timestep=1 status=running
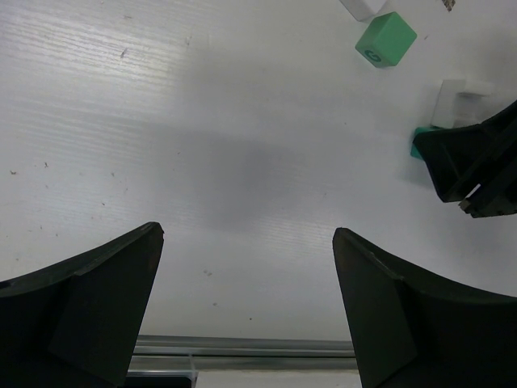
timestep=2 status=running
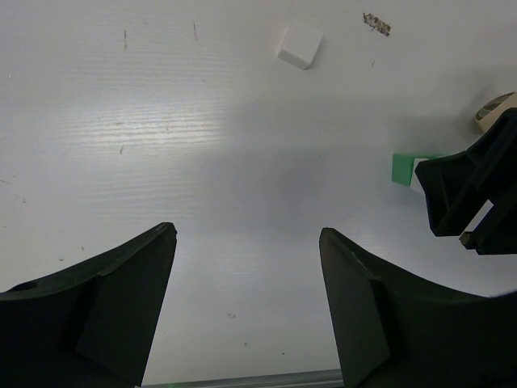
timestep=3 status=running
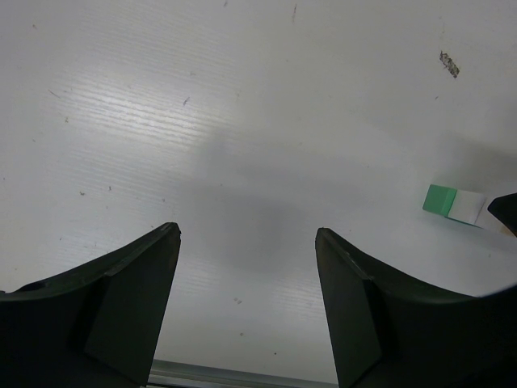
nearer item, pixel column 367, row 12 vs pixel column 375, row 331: Pixel column 375, row 331.
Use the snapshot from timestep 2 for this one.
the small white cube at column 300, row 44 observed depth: 27.6 cm.
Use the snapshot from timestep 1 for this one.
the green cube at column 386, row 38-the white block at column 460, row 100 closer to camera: The green cube.
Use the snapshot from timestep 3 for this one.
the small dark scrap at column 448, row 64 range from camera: 33.2 cm.
